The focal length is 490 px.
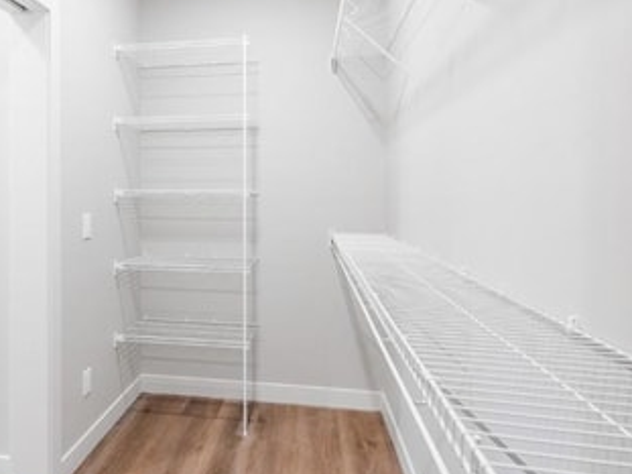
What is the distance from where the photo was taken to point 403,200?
7.26 feet

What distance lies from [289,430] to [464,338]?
1.92 m

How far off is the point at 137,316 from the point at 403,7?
209 cm

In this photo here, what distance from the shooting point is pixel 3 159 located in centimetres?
181

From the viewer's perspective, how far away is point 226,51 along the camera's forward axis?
2.68 metres

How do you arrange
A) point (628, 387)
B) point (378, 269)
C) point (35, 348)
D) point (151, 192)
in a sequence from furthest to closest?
1. point (151, 192)
2. point (35, 348)
3. point (378, 269)
4. point (628, 387)

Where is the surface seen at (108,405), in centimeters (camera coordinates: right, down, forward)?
(-107, 86, 236)

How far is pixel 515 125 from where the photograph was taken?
1076mm

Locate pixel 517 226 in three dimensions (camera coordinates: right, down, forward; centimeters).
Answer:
(39, -2, 108)

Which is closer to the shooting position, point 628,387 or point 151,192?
point 628,387

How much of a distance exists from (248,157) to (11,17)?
4.46 feet

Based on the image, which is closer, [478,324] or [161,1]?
[478,324]

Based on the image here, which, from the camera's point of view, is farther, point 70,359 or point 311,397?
point 311,397

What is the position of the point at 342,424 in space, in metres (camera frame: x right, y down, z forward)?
(0.10, 0.96, 2.63)

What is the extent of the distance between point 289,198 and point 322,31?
0.94m

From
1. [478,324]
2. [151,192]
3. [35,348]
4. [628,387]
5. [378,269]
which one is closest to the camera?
[628,387]

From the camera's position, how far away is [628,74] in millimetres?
734

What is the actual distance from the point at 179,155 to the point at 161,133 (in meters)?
0.17

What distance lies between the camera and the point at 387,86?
2624 millimetres

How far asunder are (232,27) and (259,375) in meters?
2.00

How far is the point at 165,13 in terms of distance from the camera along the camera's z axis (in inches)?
105

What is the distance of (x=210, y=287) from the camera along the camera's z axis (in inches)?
110

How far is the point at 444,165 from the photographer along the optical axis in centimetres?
157
